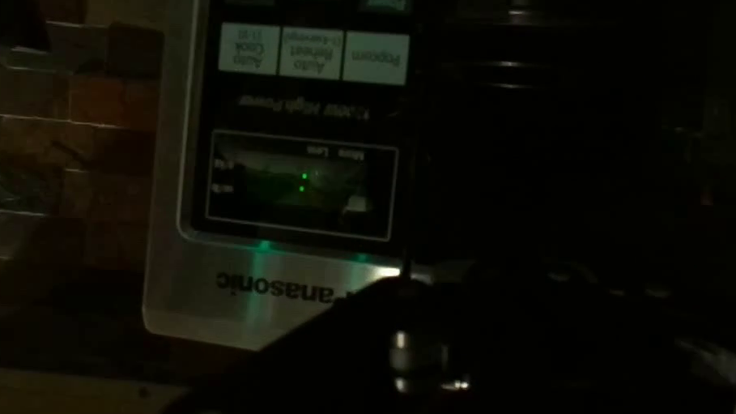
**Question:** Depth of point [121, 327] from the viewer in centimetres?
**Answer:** 63.6 cm from the camera.

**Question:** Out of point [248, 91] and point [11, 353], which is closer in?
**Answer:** The nearer one is point [248, 91].

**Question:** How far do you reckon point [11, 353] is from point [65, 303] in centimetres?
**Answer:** Just about 7.7 cm.

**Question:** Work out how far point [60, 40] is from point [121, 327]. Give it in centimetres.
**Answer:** approx 30.5 cm

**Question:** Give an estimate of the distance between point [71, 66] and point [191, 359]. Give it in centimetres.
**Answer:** About 33.0 cm.

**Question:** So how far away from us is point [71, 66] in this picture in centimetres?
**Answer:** 61.6 cm.

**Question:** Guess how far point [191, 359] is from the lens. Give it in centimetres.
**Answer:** 63.5 cm from the camera.

